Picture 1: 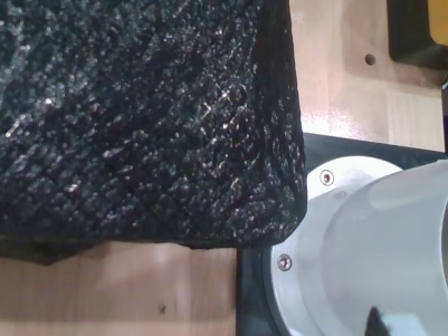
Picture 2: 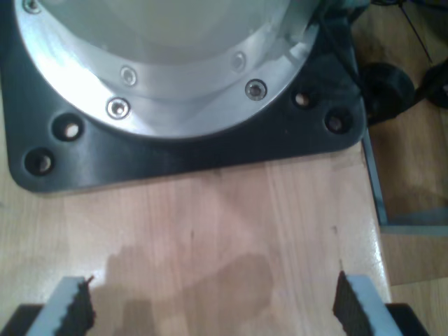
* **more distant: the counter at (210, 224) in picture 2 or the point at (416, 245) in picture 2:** the point at (416, 245) in picture 2
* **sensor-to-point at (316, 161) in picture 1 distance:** 15.0 inches
